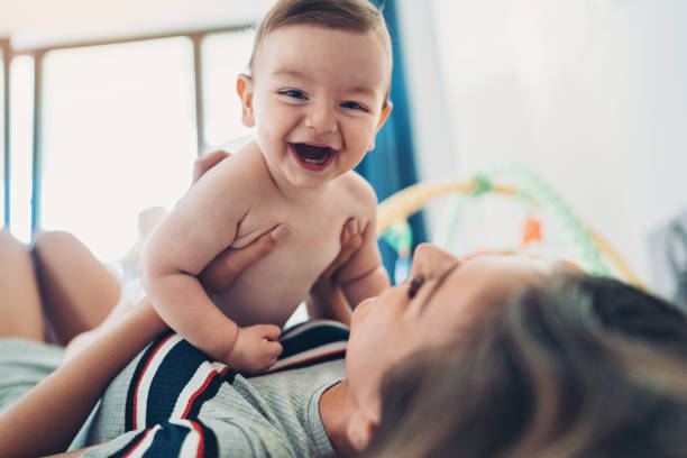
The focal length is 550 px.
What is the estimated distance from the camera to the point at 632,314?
392 millimetres

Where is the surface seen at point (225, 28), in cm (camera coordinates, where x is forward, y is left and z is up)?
(378, 82, 139)

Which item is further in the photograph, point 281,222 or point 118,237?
point 118,237

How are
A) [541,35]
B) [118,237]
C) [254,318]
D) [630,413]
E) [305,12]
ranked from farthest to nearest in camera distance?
[541,35] > [118,237] > [254,318] > [305,12] > [630,413]

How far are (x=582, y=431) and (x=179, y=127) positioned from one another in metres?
3.53

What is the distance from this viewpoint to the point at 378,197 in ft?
10.5

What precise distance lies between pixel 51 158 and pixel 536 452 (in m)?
3.85

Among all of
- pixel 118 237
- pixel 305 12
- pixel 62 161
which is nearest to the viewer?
pixel 305 12

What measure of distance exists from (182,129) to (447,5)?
71.2 inches

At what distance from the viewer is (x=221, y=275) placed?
2.43 ft

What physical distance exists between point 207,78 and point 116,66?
25.8 inches

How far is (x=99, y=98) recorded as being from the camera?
3.71 meters

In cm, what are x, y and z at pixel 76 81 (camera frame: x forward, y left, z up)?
(381, 187, 103)

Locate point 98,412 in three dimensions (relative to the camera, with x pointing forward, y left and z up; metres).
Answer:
(0.67, 0.30, -0.23)

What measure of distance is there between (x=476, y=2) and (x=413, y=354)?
288 cm

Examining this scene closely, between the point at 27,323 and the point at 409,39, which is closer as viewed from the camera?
the point at 27,323

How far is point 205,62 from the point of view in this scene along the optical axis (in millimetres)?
3785

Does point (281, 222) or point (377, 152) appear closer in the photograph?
point (281, 222)

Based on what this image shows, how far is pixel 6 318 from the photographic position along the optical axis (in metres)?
1.36

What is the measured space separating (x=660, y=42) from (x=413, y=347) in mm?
1489

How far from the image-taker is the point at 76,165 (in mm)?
3109

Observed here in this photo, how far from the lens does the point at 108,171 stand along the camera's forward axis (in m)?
2.75

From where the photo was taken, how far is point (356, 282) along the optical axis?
0.92 metres
